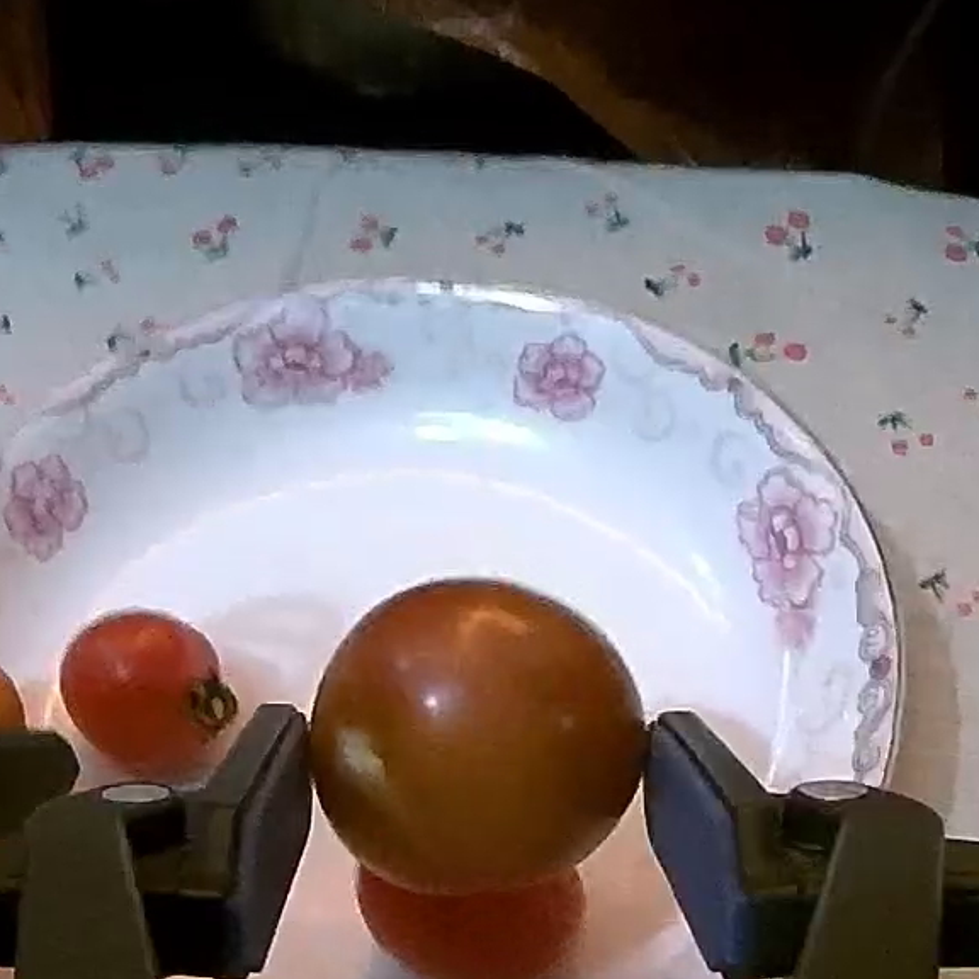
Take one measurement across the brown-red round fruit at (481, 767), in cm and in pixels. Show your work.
Physical size: about 3.5 cm
Opposite edges: (460, 579), (495, 893)
Size in pixels = sqrt((495 - 460)^2 + (893 - 579)^2) = 316 px
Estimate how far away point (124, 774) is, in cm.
21.6
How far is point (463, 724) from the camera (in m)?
0.126
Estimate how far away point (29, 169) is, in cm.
38.6
